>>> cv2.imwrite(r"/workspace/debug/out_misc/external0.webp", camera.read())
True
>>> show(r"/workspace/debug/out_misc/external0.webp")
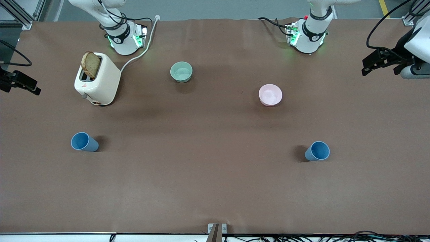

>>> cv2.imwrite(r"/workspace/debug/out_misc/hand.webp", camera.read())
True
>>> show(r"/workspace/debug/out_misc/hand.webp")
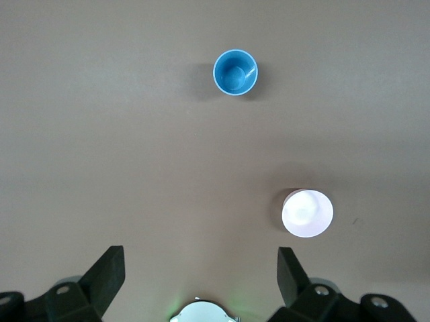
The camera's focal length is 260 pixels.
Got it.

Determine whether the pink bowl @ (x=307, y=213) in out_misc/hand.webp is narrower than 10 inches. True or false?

True.

